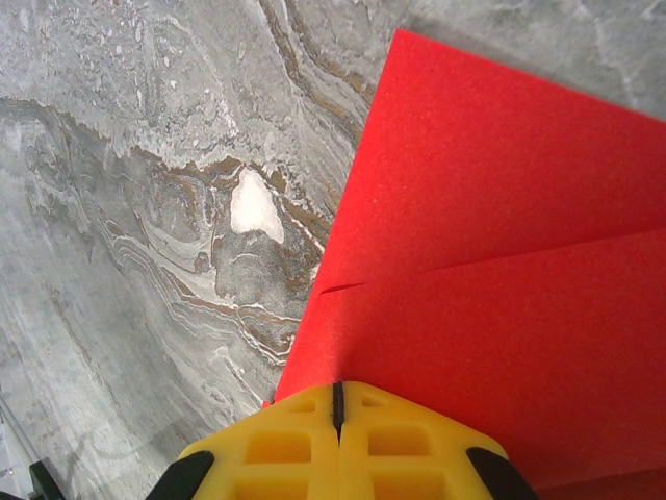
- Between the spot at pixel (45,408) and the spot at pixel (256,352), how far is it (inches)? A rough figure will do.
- 13 inches.
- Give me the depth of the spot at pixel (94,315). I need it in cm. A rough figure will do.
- 21 centimetres.
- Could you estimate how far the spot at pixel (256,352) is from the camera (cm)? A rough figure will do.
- 12 centimetres.
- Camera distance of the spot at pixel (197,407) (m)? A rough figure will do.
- 0.15 metres.
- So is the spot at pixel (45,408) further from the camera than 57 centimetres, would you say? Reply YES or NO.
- NO.
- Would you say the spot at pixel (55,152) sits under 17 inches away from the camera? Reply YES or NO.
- YES.
